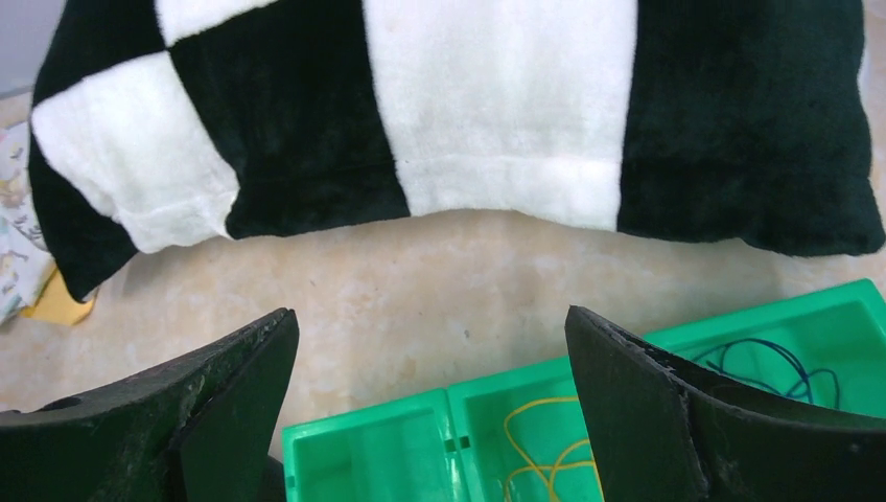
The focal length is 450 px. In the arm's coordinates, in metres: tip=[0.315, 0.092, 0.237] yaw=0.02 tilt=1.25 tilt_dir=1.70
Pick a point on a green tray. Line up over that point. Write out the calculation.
Green tray: pixel (419, 449)
Spot straight below the gripper: (504, 368)
Offset right in the picture ≈ -0.081 m
Offset up in the picture ≈ -0.049 m
Picture right, in the arm's axes = (cos(yaw), sin(yaw)) = (cos(0.02), sin(0.02)) = (1.000, 0.020)
Picture up, in the arm's axes = (-sin(yaw), cos(yaw)) = (-0.020, 1.000)
Move = offset right × picture right + offset up × picture up = -0.081 × (1.000, 0.020) + (-0.049) × (-0.020, 1.000) = (-0.080, -0.051) m
Goal = tip + move = (0.315, 0.092) + (-0.080, -0.051) = (0.235, 0.041) m
Distance to move = √((-0.080)² + (-0.051)²) = 0.095 m
Lined up before the move (within 0.02 m)? 0.095 ≥ 0.02, so no
